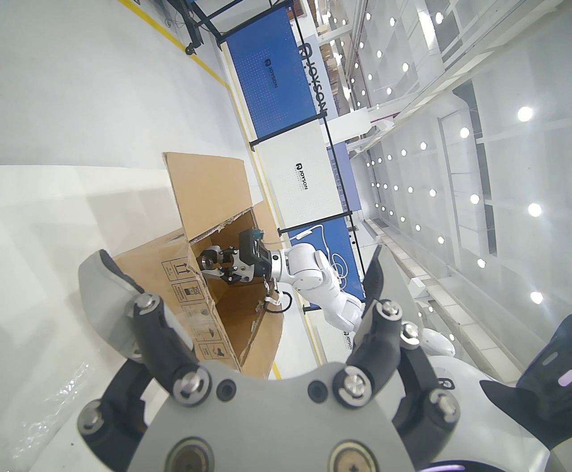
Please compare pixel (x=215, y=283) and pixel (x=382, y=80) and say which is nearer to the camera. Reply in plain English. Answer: That's pixel (x=215, y=283).
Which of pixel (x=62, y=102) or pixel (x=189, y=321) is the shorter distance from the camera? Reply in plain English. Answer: It looks like pixel (x=189, y=321) is nearer.
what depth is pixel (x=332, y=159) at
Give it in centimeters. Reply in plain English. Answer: It's 304.6 cm away.
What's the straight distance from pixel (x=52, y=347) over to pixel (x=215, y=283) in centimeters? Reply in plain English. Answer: Straight line: 37.3 cm.
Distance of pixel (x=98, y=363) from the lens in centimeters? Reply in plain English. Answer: I'd say 28.8 cm.
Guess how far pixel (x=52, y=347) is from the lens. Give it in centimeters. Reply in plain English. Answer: It's 24.5 cm away.
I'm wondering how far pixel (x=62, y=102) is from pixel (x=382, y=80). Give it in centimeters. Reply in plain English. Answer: Around 703.7 cm, point to point.
